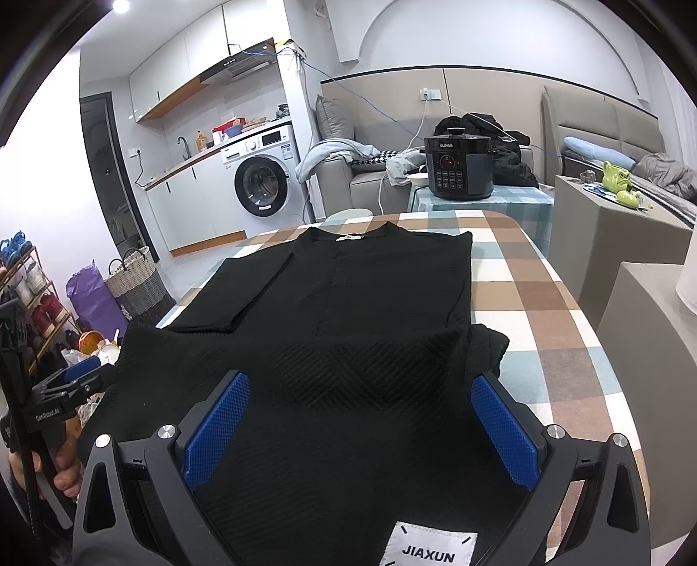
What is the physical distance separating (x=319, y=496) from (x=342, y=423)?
0.07 m

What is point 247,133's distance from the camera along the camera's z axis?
168.9 cm

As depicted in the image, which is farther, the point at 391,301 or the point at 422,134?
the point at 422,134

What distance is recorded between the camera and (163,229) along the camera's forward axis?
2.25m

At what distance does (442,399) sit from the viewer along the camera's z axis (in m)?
0.20

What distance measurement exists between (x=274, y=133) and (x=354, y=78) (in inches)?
40.47

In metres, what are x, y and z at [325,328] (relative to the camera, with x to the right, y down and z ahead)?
(-0.041, 0.033, 0.317)

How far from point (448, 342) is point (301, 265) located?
1.107 feet

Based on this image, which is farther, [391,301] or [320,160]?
[320,160]

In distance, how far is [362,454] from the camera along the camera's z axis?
0.18 metres

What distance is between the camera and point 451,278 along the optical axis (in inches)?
13.34

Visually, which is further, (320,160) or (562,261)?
(320,160)

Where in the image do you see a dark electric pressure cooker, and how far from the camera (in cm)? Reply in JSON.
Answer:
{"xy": [460, 167], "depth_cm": 86.0}

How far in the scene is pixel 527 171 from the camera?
1.07m

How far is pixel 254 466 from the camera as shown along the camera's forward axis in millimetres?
180

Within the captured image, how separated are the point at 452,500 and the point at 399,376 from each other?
114 millimetres

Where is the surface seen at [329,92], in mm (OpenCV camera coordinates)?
(-272, -1938, 1927)

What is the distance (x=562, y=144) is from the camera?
1811 millimetres
